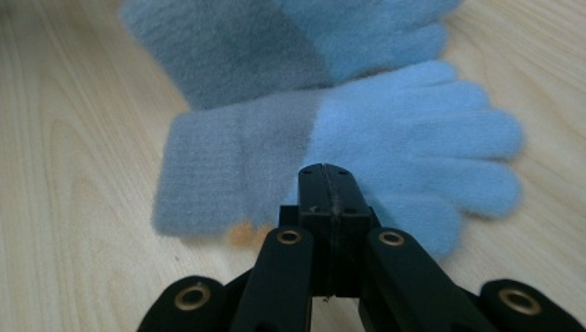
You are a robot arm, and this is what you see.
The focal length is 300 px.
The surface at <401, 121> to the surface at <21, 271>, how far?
16.0 cm
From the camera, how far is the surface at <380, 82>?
12.0 cm
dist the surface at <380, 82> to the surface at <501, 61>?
6.3 cm
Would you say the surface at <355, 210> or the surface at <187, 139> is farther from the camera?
The surface at <187, 139>
